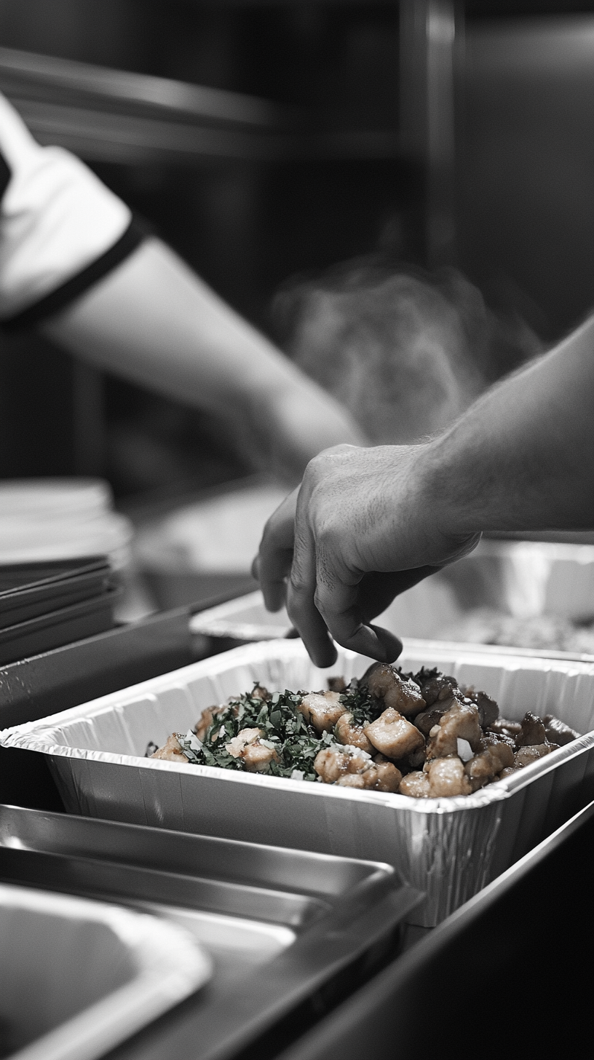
Input: The food in tray @ <369, 736> length in millimetres?
Output: 260 millimetres.
Input: Depth estimate for the food in tray @ <369, 736>, please. Measure in millimetres.
Output: 1091 millimetres.
